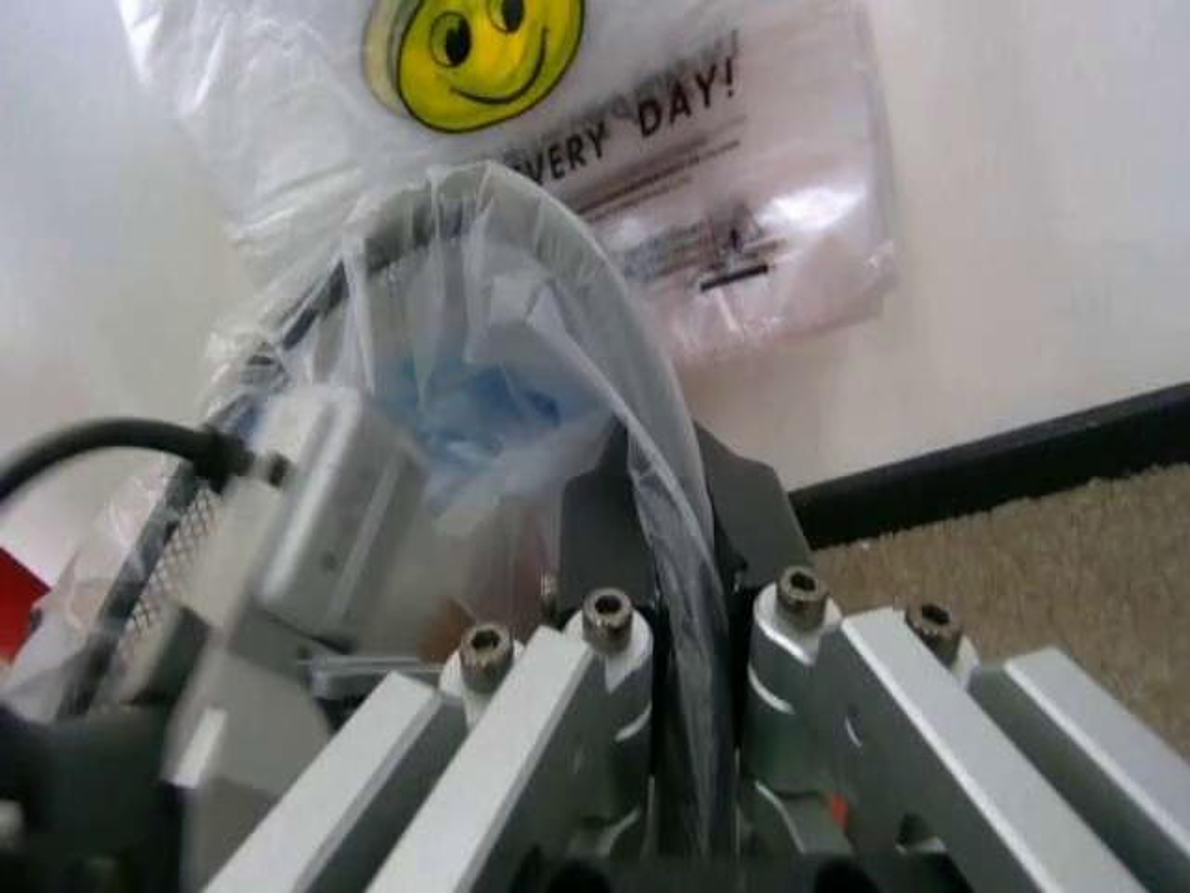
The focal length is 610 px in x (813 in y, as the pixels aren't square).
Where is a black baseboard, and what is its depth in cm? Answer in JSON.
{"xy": [1122, 438], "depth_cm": 39.3}
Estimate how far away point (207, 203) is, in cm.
41.5
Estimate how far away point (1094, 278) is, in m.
0.35
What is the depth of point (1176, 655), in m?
0.35
